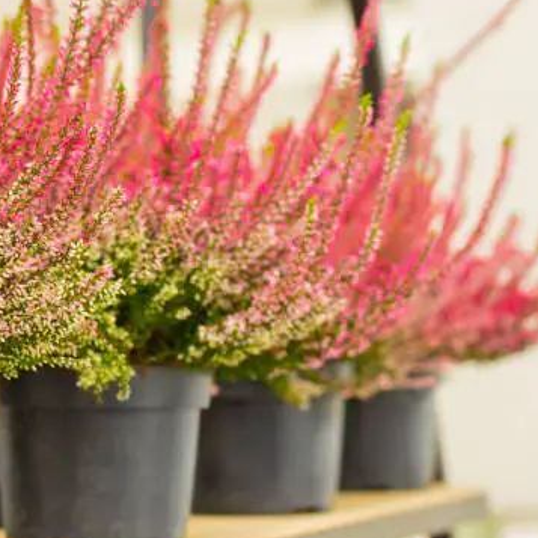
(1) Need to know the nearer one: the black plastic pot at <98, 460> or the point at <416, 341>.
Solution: black plastic pot at <98, 460>
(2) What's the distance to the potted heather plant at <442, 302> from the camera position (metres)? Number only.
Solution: 1.57
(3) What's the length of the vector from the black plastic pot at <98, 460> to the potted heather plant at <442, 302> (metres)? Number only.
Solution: 0.42
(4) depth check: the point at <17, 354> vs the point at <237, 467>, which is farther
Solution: point at <237, 467>
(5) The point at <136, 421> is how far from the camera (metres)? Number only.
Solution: 1.22
